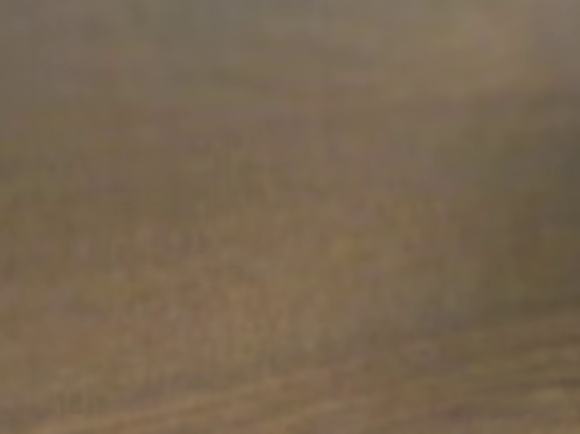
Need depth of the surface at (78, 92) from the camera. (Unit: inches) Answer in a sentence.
In camera coordinates, the surface at (78, 92) has a depth of 18.7 inches.
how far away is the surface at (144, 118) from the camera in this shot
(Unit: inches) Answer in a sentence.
The surface at (144, 118) is at a depth of 18.4 inches.
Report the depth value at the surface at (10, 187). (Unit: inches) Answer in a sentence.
The camera depth at the surface at (10, 187) is 17.5 inches.
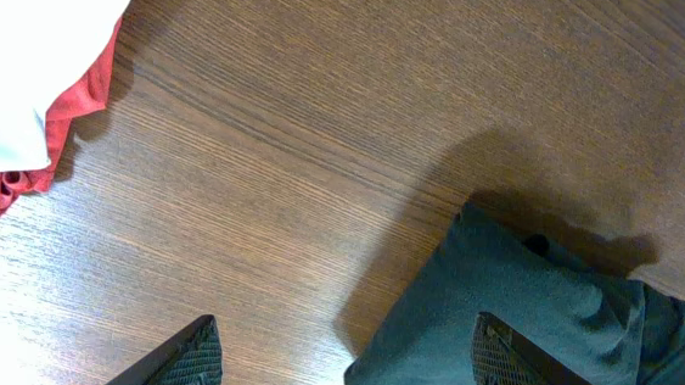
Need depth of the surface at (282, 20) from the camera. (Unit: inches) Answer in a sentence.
In camera coordinates, the surface at (282, 20) has a depth of 9.4 inches.
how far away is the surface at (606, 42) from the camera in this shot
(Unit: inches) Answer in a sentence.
The surface at (606, 42) is at a depth of 10.2 inches.
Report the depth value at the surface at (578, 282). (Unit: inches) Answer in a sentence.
The camera depth at the surface at (578, 282) is 10.4 inches.
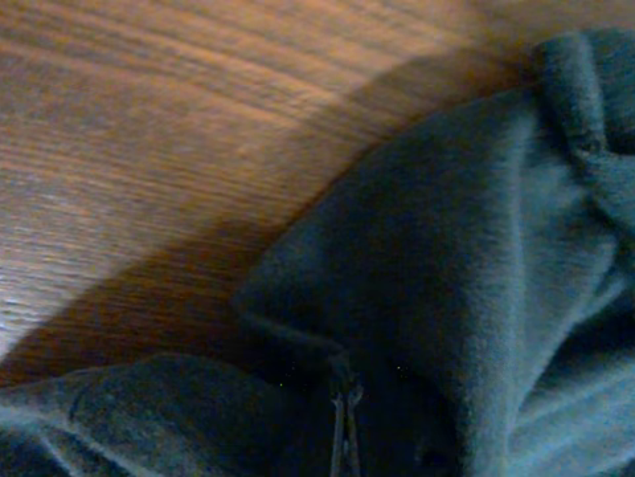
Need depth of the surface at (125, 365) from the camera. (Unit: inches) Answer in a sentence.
In camera coordinates, the surface at (125, 365) has a depth of 4.2 inches.
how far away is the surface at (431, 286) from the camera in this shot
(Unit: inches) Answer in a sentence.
The surface at (431, 286) is at a depth of 4.0 inches.
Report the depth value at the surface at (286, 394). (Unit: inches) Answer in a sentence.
The camera depth at the surface at (286, 394) is 4.4 inches.
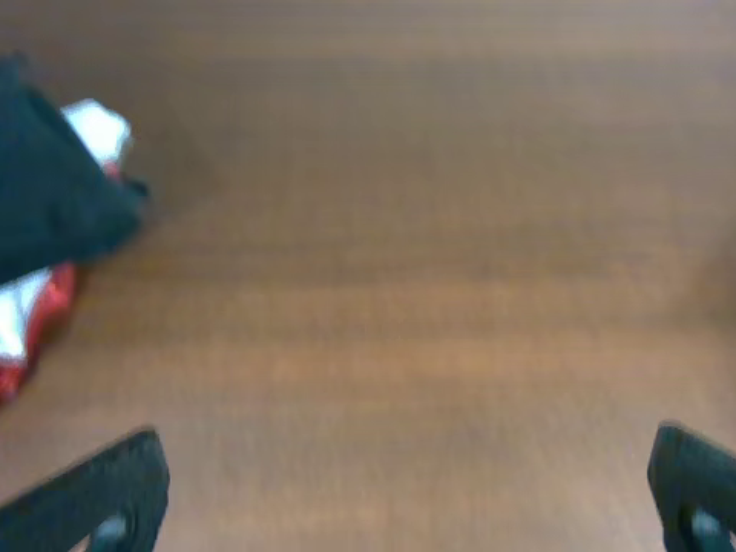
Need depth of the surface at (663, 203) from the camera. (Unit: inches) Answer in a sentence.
In camera coordinates, the surface at (663, 203) has a depth of 16.6 inches.
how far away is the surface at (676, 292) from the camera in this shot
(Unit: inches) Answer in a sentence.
The surface at (676, 292) is at a depth of 14.9 inches.
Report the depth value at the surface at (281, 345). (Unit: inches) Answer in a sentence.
The camera depth at the surface at (281, 345) is 14.7 inches.
